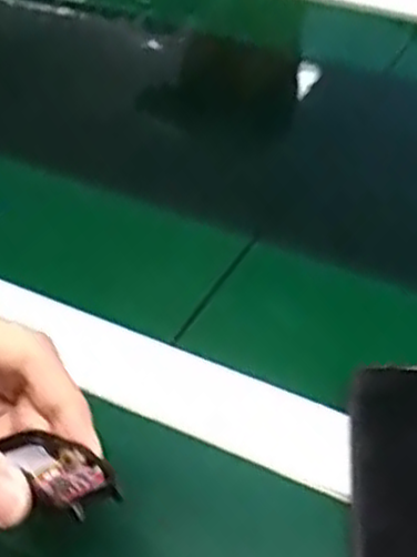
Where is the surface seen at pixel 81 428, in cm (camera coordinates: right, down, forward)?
(-4.6, 5.5, 30.3)

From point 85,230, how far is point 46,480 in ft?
1.05

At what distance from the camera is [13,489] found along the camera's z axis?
0.26 metres

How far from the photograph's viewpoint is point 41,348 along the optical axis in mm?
306

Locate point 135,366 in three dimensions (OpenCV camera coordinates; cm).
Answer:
(-3.4, 4.1, 38.5)

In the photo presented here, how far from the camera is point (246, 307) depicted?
439 millimetres

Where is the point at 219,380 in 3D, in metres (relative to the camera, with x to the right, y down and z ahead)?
(0.005, 0.046, 0.374)

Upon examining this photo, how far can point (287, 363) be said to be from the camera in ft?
1.41

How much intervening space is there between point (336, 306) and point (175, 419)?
124mm

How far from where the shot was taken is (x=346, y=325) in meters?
0.44

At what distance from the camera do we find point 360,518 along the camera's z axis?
31.6 cm

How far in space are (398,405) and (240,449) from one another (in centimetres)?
6.9

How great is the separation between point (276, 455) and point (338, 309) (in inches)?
4.60

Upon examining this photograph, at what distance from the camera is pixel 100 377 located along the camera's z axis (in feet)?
1.25

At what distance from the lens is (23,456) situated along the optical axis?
28.6 cm

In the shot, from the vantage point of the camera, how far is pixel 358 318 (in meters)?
0.44

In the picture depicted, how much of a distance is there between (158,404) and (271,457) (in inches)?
2.19

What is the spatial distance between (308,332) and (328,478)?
0.353 ft
